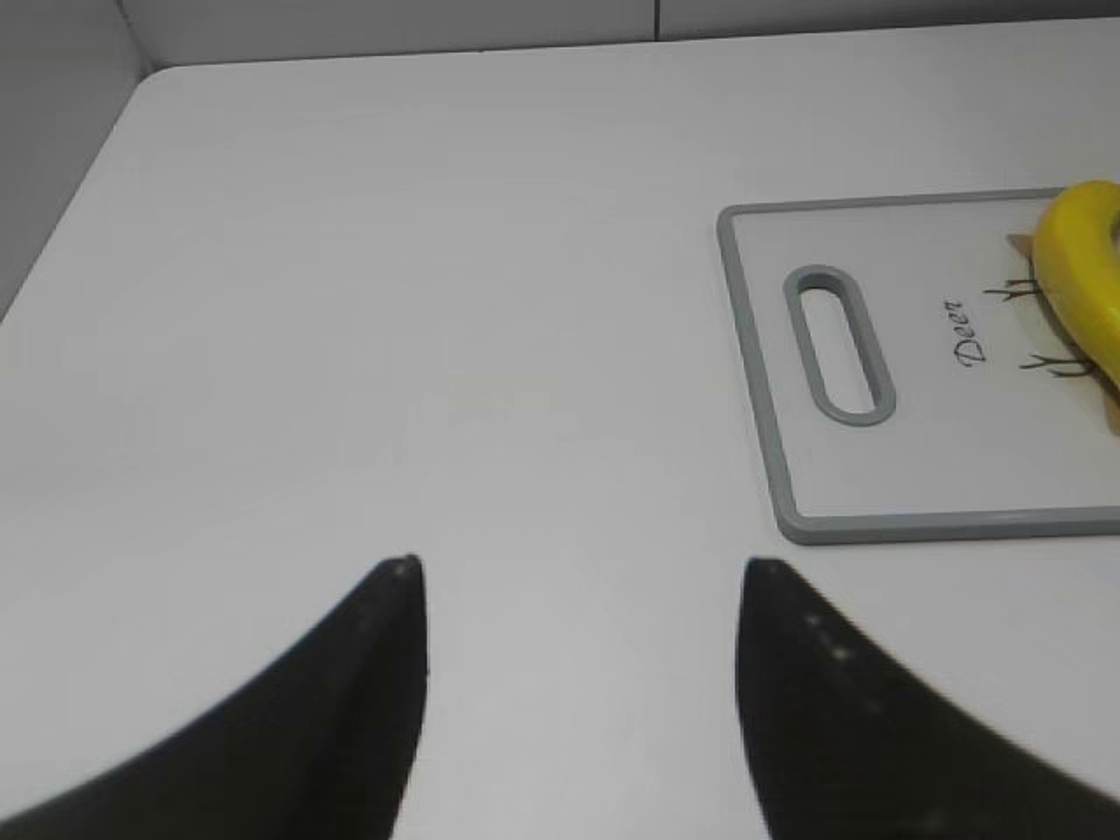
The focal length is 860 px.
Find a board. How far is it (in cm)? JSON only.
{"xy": [926, 455], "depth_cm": 39.7}
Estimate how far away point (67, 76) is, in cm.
56.3
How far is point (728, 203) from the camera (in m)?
0.53
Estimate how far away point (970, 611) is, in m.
0.35
